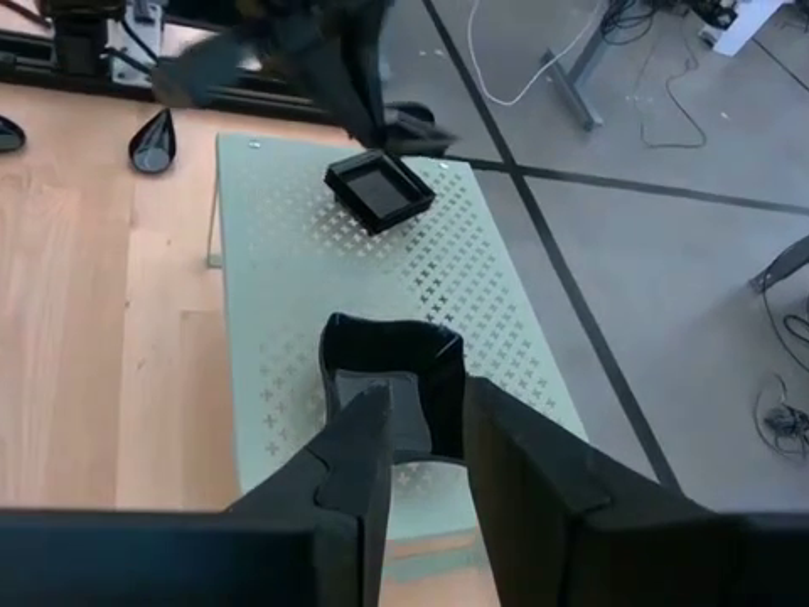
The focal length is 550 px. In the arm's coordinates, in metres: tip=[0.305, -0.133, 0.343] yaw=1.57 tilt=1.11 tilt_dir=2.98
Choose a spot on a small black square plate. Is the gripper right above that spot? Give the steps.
Small black square plate: at (376, 186)
Where the gripper would land: below the picture
Gap right in the picture ≈ 0.043 m
Gap up in the picture ≈ 0.293 m
Picture right, in the arm's axes = (cos(yaw), sin(yaw)) = (cos(1.57), sin(1.57)) = (0.001, 1.000)
Picture up, in the arm's axes = (-sin(yaw), cos(yaw)) = (-1.000, 0.001)
Move = gap right × picture right + gap up × picture up = 0.043 × (0.001, 1.000) + 0.293 × (-1.000, 0.001) = (-0.293, 0.043) m
Target = tip + move = (0.305, -0.133) + (-0.293, 0.043) = (0.012, -0.090) m
Distance to move = √((-0.293)² + 0.043²) = 0.296 m
Lined up (within 0.02 m)? 0.296 ≥ 0.02, so no
